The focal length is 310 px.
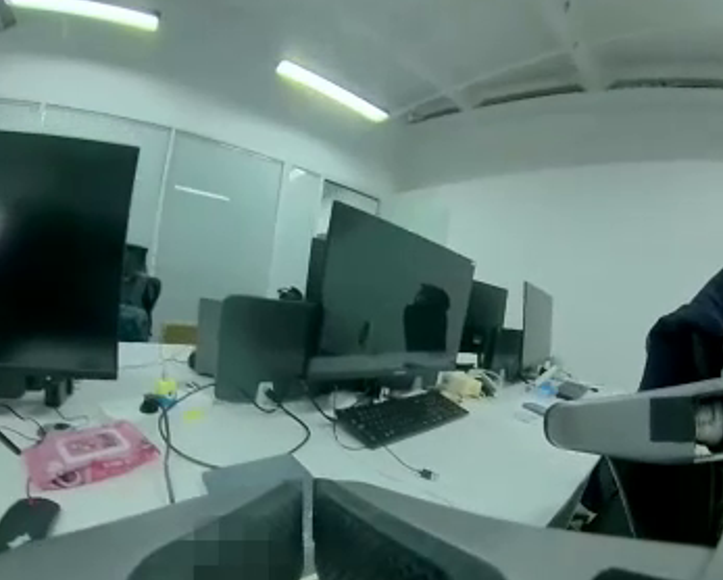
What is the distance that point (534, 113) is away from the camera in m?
3.379

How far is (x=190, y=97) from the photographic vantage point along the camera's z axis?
2.755m

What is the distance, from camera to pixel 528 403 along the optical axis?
3.720 feet

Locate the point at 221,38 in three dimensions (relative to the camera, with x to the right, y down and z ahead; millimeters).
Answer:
(-1414, -2847, 2862)

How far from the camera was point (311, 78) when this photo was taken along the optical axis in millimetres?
2778

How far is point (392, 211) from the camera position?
15.595 feet

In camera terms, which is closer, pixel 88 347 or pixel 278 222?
pixel 88 347

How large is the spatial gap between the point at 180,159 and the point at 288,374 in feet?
9.869

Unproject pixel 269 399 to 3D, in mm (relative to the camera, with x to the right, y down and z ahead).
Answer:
(-217, 264, 712)

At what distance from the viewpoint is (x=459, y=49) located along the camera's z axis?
3.002 m

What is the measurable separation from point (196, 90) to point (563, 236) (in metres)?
3.974

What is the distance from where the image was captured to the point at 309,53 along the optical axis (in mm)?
3303

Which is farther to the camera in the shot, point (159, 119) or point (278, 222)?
point (278, 222)

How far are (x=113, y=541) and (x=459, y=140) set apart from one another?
15.625 feet

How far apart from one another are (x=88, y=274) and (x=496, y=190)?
397.2 centimetres

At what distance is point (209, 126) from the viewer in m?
2.934

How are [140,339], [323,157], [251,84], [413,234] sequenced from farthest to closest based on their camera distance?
[323,157]
[251,84]
[140,339]
[413,234]

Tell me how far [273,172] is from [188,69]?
1.458 meters

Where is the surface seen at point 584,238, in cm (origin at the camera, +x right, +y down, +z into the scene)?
(215.1, -51.8, 284.9)

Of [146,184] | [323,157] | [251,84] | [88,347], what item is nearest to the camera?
[88,347]

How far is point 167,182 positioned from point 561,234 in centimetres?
390.3

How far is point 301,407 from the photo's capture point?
2.424 ft
